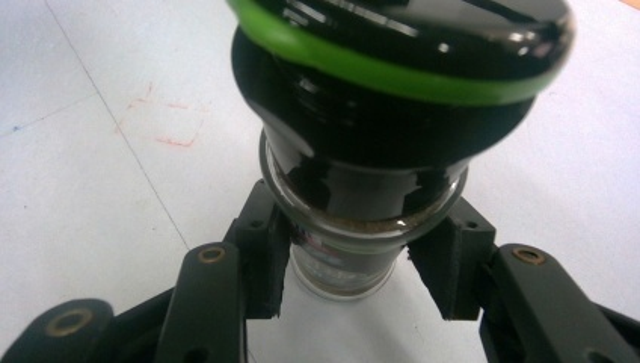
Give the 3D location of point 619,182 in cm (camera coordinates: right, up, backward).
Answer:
(13.9, -0.1, -15.1)

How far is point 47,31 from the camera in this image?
0.202 metres

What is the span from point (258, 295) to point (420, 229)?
3.8 cm

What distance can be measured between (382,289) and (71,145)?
162mm

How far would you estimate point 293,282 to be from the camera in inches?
4.78

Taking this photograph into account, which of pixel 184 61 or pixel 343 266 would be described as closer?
pixel 343 266

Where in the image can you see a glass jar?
[343,250]

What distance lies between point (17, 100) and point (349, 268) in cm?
20.6

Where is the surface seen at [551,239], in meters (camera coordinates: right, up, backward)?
(0.098, -0.025, -0.138)

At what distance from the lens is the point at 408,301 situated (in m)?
0.126

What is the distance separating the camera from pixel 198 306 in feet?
0.173

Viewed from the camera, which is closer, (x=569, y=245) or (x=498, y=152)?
(x=569, y=245)

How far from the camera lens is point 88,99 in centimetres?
17.6

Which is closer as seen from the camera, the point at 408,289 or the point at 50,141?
the point at 408,289

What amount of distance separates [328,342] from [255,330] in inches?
1.07

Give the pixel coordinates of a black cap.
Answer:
[400, 68]

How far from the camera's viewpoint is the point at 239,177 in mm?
153

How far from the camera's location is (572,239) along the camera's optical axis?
0.453ft

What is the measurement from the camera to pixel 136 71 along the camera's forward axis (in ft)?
0.607
